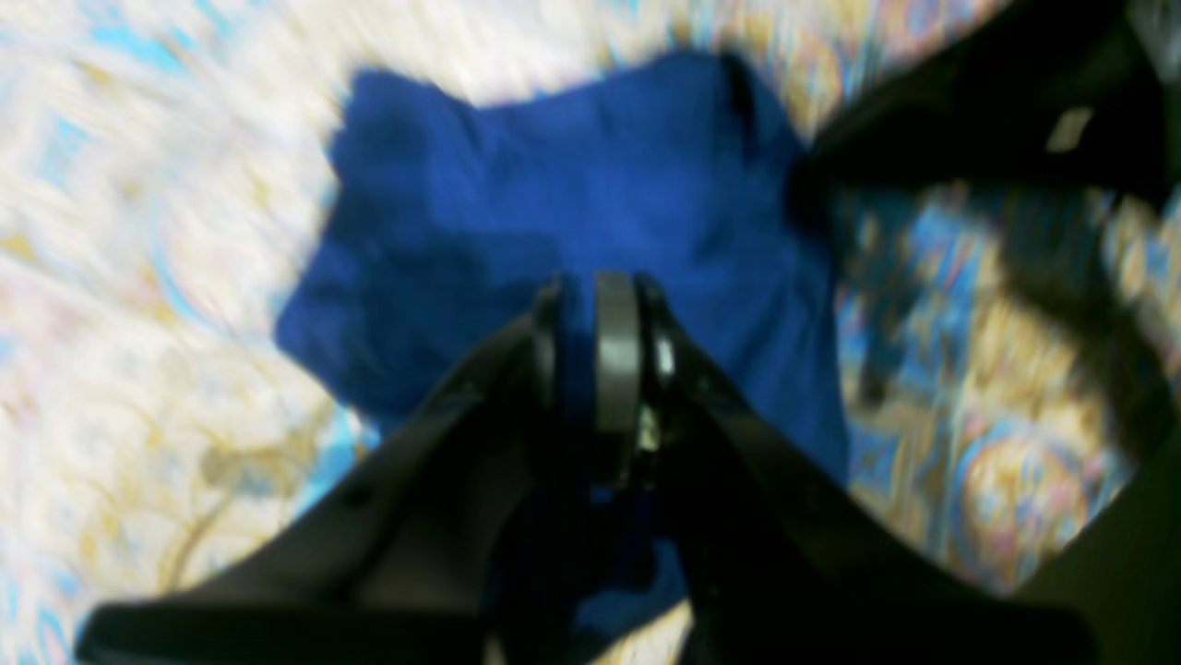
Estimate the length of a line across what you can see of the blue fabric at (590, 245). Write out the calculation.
Real size ≈ 22.3 cm
Edge pixels: (332, 213), (834, 276)
Size in pixels = √((834 − 332)² + (276 − 213)²) = 506 px
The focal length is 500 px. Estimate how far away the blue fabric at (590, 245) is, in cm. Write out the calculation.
Depth = focal length × real size / size in pixels = 500 × 22.3 / 506 = 22.0 cm
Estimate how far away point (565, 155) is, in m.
0.22
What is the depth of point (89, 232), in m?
0.18
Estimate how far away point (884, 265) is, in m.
0.25
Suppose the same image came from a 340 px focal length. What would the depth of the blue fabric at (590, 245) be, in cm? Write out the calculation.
Depth = focal length × real size / size in pixels = 340 × 22.3 / 506 = 15.0 cm
